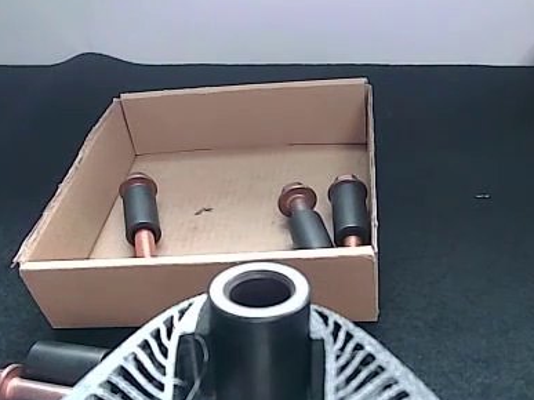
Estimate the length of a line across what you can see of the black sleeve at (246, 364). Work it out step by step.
Real span ~ 2.0 cm
Endpoints: (207, 364), (311, 364)
Apparent span = 311 - 207 = 104 px
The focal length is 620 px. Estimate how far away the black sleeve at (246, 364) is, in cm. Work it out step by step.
Depth = focal length * real span / apparent span = 620 * 2.0 / 104 = 11.9 cm
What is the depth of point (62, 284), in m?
0.28
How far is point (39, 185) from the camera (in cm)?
40.6
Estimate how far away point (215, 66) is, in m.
0.50
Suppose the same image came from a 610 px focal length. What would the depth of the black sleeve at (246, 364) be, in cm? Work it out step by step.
Depth = focal length * real span / apparent span = 610 * 2.0 / 104 = 11.7 cm
